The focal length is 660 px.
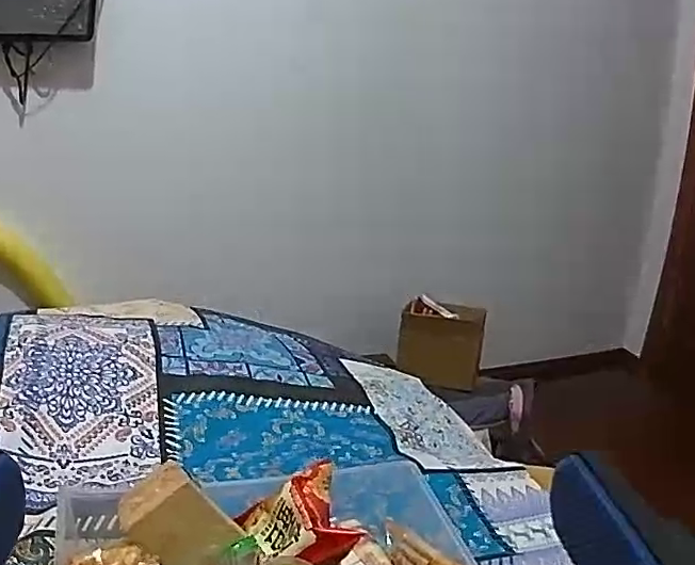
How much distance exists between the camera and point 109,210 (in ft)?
4.549

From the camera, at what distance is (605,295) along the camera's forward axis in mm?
2194

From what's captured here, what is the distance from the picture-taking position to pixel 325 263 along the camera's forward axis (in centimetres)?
166.4

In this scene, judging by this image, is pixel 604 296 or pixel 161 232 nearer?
pixel 161 232

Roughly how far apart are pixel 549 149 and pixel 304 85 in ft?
2.617

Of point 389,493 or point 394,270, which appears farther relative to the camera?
point 394,270

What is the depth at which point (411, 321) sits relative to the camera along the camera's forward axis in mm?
1516

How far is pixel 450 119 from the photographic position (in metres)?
1.681

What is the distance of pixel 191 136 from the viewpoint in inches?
55.53

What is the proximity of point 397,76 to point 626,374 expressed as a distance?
141.4 cm

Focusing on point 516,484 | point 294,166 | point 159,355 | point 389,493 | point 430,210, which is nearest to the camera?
point 389,493

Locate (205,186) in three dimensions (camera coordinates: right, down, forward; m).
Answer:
(-0.324, -0.221, 1.464)

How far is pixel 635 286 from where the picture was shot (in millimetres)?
2252

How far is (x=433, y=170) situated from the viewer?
1709mm

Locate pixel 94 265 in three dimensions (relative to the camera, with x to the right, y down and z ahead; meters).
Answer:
(-0.573, -0.036, 1.411)

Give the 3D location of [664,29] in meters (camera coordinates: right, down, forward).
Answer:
(1.092, -0.842, 1.921)

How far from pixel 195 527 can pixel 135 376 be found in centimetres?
27.4

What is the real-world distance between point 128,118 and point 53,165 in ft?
0.634

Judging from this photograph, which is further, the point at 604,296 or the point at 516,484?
the point at 604,296

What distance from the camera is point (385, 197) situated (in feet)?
5.492

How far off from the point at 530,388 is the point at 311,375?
0.946 m

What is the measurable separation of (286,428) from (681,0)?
211.0 cm

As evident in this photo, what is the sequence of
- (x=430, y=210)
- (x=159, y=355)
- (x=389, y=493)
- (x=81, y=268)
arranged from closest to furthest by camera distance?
(x=389, y=493) < (x=159, y=355) < (x=81, y=268) < (x=430, y=210)
